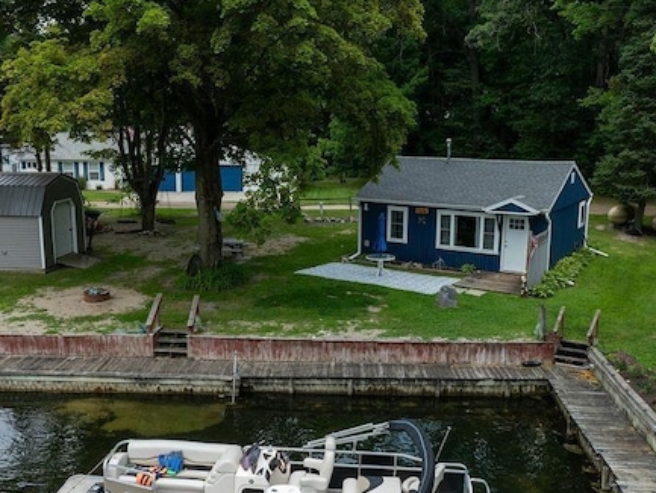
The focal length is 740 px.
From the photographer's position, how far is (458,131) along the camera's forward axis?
160ft

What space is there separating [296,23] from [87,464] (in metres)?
10.8

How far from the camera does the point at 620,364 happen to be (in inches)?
687

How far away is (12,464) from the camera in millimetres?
14581

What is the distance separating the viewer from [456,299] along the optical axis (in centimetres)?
2252

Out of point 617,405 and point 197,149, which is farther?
point 197,149

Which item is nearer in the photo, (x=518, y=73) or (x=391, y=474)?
(x=391, y=474)

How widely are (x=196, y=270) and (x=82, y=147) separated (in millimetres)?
29872

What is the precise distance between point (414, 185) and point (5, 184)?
1502cm

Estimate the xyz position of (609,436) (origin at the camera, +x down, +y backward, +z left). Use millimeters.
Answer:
(3802, -14769, -5656)

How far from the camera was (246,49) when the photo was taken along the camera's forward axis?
2025 centimetres

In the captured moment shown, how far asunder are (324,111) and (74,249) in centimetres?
1175

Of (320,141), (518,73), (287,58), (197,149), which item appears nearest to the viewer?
(287,58)

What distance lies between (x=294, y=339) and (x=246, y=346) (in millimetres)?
1238

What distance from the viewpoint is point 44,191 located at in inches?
1048

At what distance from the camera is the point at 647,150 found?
101 ft

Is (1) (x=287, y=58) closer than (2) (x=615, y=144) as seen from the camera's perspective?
Yes

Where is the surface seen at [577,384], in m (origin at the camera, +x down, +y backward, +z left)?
(3.24, -17.34, -5.88)

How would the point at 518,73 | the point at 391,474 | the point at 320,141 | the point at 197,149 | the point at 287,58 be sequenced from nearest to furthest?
1. the point at 391,474
2. the point at 287,58
3. the point at 197,149
4. the point at 320,141
5. the point at 518,73

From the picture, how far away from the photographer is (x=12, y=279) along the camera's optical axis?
83.8 feet

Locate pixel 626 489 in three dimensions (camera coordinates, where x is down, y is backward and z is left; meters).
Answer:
(4.21, -12.77, -5.19)

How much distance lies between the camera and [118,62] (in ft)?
63.5

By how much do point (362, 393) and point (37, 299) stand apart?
1138 cm
